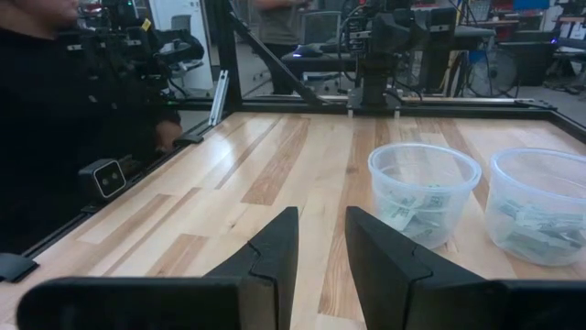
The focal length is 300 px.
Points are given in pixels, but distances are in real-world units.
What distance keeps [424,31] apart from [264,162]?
13.19 inches

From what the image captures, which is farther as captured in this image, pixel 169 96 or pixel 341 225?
pixel 169 96

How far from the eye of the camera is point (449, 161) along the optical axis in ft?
1.06

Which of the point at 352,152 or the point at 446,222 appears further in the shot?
the point at 352,152

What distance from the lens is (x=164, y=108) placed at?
83.8 cm

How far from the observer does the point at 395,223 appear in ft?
0.99

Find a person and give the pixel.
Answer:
[55,109]

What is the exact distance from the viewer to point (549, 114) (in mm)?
629

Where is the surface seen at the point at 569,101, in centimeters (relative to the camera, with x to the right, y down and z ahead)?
(283.8, -67.0, 304.3)

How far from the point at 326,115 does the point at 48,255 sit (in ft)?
1.94

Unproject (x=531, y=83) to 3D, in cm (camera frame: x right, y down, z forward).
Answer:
(282.8, -98.0, 350.8)

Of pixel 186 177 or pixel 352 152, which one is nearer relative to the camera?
pixel 186 177

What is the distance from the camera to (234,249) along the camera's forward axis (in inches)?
12.88

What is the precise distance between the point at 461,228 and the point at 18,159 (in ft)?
1.92

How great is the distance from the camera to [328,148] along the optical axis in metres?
0.56

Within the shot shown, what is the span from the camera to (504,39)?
3468mm

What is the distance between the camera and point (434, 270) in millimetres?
62

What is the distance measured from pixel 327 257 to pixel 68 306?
0.29m
